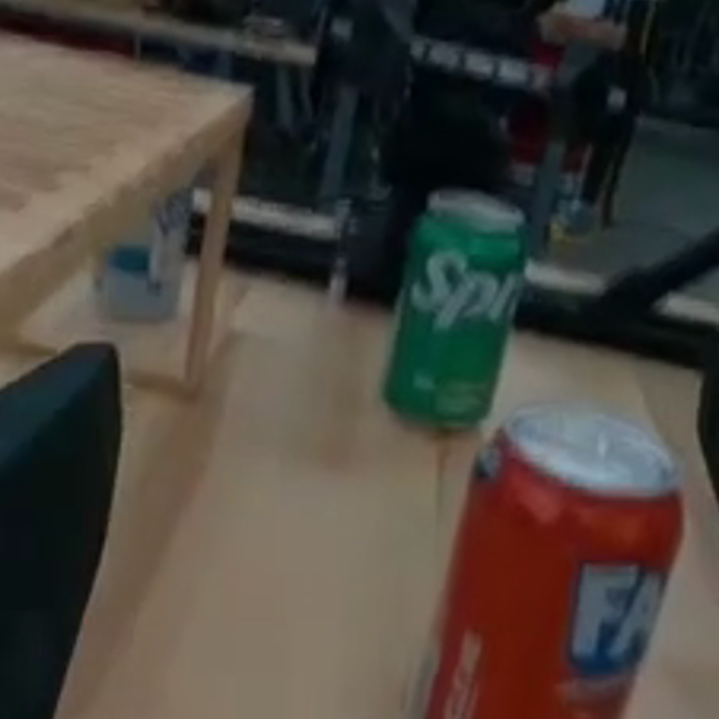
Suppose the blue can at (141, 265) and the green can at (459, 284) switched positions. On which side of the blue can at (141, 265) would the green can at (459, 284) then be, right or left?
left
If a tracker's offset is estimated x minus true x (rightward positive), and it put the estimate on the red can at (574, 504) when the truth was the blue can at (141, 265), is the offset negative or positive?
positive
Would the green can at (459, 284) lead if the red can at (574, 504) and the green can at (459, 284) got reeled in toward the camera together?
no
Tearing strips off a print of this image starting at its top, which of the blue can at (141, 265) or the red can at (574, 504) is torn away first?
the blue can
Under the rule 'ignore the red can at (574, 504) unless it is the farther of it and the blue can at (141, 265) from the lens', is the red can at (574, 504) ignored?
yes
